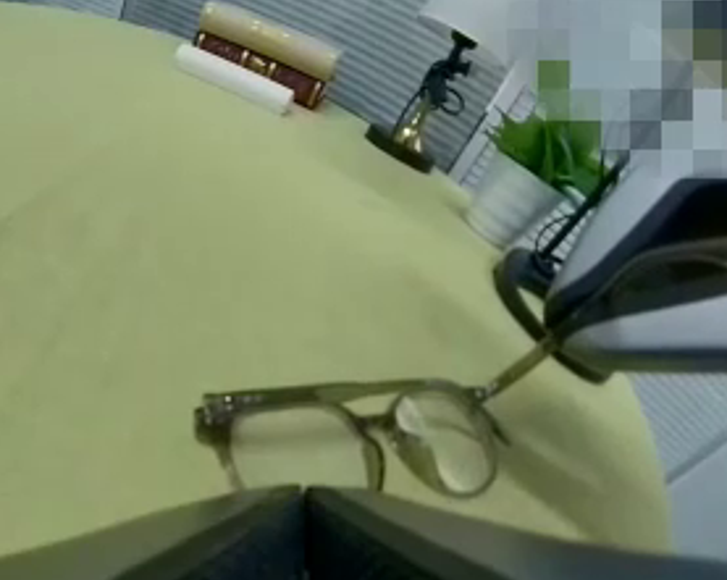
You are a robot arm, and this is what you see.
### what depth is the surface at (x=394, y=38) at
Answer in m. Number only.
0.801

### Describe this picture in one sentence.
A robot gripper holds one arm of a pair of glasses over a yellow-green surface, with a lamp, a potted plant and a few other items in the background.

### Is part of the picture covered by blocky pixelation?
Yes, the top right corner is pixelated.

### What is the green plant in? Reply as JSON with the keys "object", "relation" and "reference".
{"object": "green plant", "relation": "in", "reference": "white pot"}

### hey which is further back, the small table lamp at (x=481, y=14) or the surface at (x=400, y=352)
small table lamp at (x=481, y=14)

